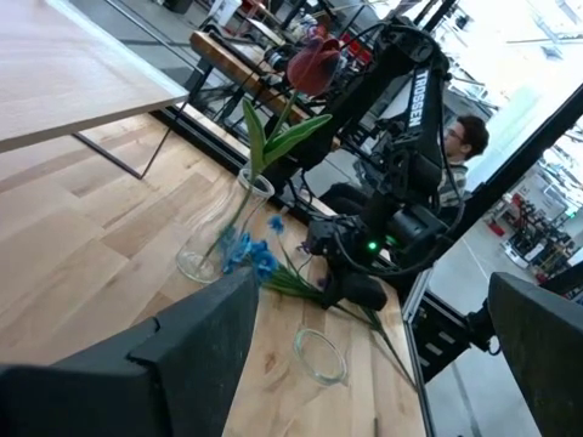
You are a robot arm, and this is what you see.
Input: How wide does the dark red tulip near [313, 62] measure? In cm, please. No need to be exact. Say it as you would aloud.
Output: Three centimetres.
